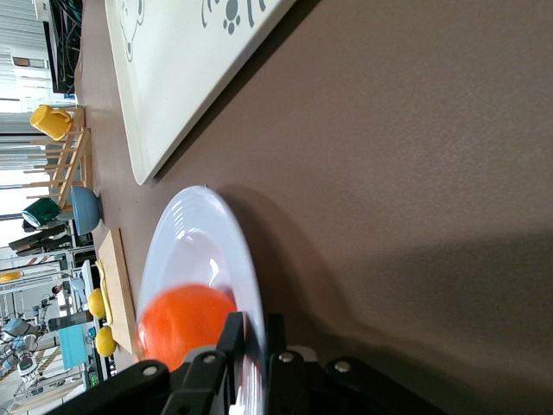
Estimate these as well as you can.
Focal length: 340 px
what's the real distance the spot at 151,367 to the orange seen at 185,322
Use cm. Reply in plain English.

It comes to 6.7 centimeters.

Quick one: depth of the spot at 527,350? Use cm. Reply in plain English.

I'd say 9.1 centimeters.

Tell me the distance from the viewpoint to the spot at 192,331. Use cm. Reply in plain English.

Roughly 17.2 centimeters.

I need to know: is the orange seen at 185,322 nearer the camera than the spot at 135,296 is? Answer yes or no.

yes

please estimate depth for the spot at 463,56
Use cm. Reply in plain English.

Maybe 9.6 centimeters.

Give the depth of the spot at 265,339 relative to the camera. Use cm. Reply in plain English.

It's 14.2 centimeters away.

